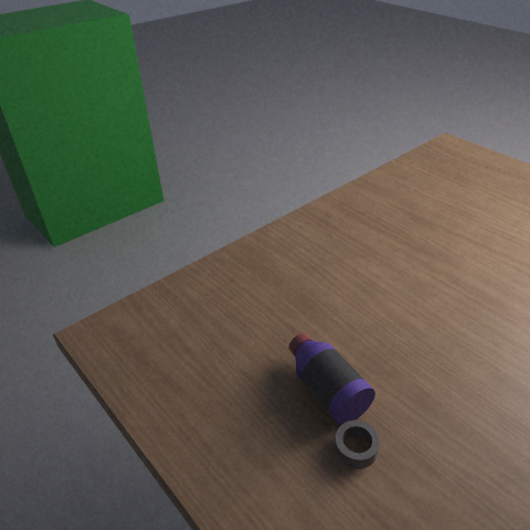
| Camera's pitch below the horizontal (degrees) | 40° |
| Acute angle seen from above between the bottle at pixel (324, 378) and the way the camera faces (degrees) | 30° |
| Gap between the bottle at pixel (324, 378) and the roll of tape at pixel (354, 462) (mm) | 4mm |
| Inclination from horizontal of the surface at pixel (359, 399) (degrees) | 89° |
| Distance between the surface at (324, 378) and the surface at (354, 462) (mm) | 94mm |
